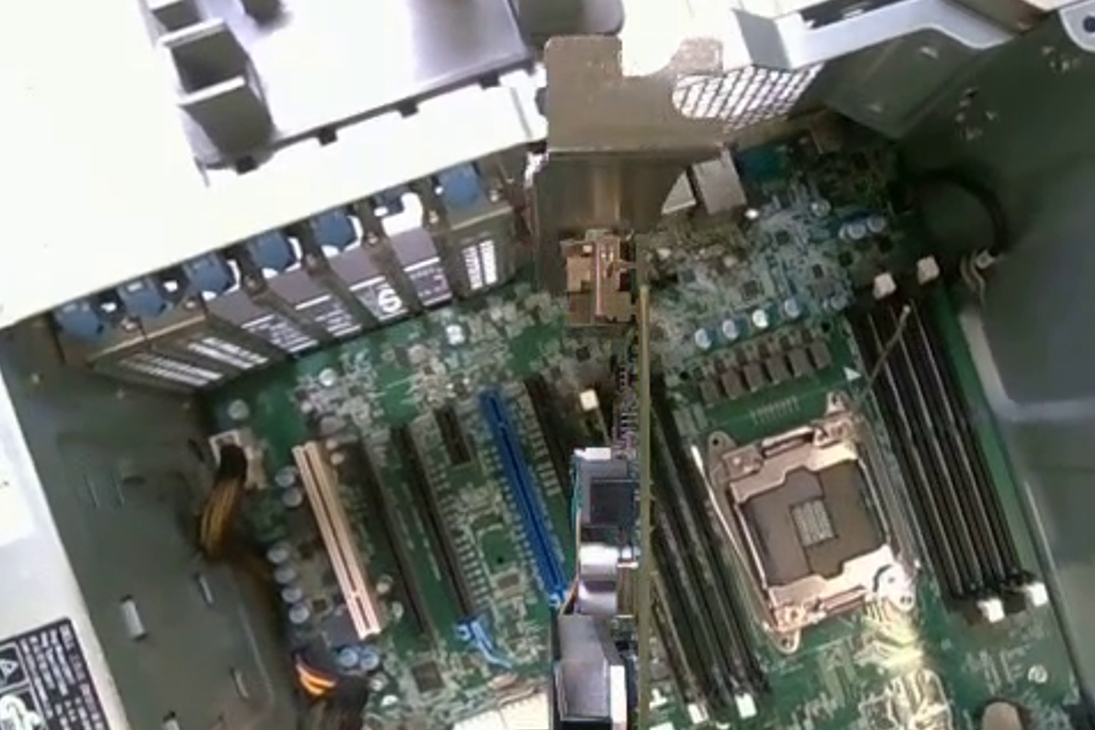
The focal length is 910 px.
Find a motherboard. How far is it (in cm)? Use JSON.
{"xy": [859, 669], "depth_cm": 39.9}
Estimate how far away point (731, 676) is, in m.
0.394
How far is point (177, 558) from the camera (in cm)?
32.5
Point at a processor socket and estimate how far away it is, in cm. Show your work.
Pixel: (797, 506)
Endpoints: (777, 437), (837, 613)
Span in the image = √((837 - 777)² + (613 - 437)²) = 186 px
Physical span ≈ 8.1 cm
Depth = focal length × physical span / span in the image = 910 × 8.1 / 186 = 39.6 cm
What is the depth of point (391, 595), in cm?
39.3
